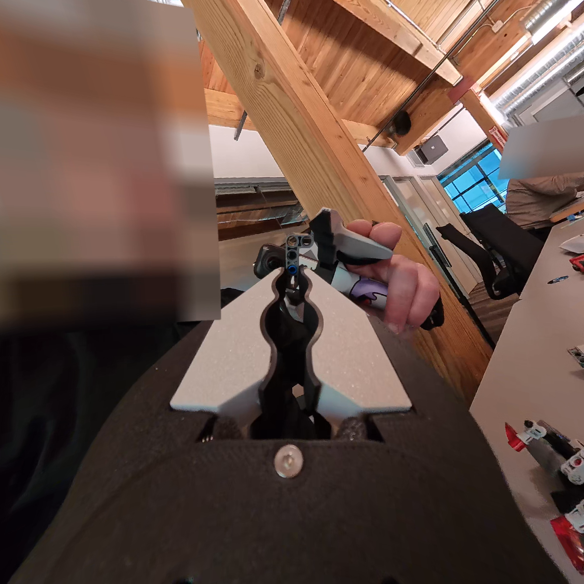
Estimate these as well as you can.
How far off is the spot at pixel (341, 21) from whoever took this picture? 2509 mm
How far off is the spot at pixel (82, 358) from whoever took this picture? 249 mm
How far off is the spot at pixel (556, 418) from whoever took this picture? 219 mm
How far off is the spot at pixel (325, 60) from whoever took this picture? 2806 mm
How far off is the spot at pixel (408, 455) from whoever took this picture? 51 mm
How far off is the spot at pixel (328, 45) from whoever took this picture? 2669 mm
